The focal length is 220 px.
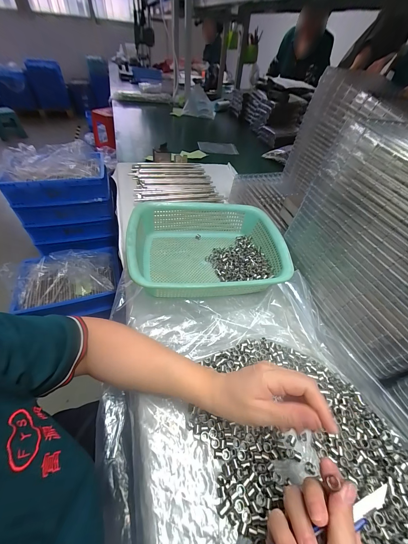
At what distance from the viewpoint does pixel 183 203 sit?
0.49 meters

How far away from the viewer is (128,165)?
0.76 metres

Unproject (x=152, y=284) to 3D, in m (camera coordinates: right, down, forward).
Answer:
(-0.080, 0.019, 0.342)

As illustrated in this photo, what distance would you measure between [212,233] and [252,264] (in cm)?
13.0

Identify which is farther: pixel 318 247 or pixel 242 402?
pixel 318 247

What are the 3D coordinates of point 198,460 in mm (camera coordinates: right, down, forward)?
(-7, 222, 260)

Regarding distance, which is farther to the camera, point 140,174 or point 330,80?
point 140,174

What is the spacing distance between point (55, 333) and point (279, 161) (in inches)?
39.15

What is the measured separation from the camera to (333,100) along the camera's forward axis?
48.4 centimetres

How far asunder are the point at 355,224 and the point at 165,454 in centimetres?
38.4

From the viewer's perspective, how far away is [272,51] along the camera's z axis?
4.333 feet

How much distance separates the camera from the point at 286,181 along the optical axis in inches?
26.04

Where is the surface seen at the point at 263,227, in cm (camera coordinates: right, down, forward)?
(13.5, -10.2, 50.4)

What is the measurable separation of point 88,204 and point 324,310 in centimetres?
105.9

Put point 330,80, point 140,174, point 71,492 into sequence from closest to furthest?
point 71,492 → point 330,80 → point 140,174

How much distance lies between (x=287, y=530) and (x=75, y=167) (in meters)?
1.20

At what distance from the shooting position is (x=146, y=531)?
0.22 meters

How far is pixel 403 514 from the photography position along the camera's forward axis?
0.23 meters

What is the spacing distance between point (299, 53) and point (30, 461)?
205.5cm

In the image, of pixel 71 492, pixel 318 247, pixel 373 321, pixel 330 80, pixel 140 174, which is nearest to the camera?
pixel 71 492

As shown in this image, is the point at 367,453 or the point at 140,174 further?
the point at 140,174

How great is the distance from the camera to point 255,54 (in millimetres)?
1151

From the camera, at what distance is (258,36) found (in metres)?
1.06
